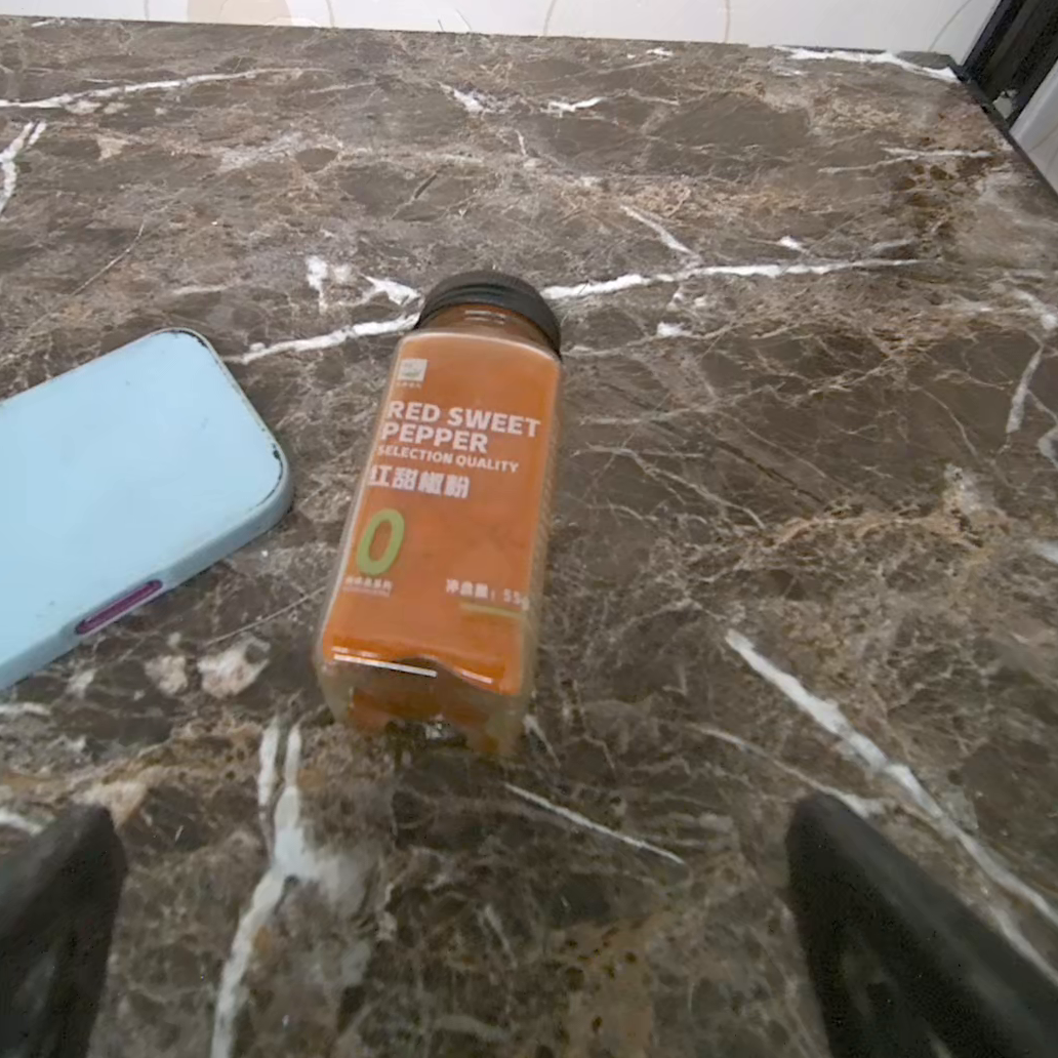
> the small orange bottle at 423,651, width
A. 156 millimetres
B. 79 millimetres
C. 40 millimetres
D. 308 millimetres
C
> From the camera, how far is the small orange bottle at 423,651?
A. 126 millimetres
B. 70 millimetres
A
